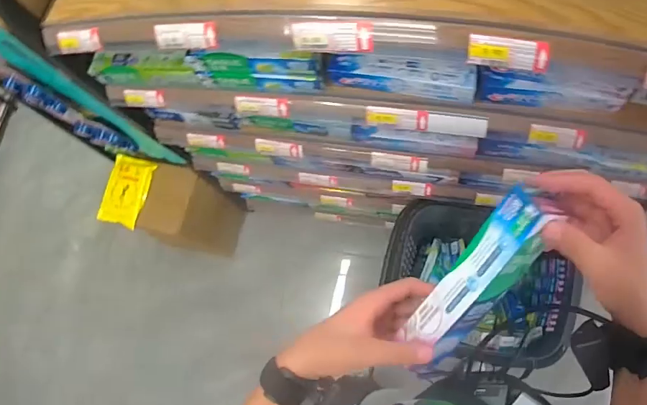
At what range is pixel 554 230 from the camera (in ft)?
1.001

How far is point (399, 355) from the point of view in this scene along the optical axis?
373 mm

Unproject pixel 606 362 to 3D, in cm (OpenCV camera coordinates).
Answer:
(25.6, 15.0, 32.1)

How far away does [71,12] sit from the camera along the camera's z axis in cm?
55.8

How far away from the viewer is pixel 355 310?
39.4cm

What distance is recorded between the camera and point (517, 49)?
43.6 centimetres

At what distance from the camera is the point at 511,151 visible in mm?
753

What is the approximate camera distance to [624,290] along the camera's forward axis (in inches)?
11.12

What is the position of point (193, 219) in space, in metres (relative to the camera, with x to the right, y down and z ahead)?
(-0.393, 0.054, 1.306)

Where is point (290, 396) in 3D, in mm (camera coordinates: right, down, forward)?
(-30, 186, 393)

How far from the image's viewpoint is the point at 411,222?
1091 mm

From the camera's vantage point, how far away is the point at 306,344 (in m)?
0.394
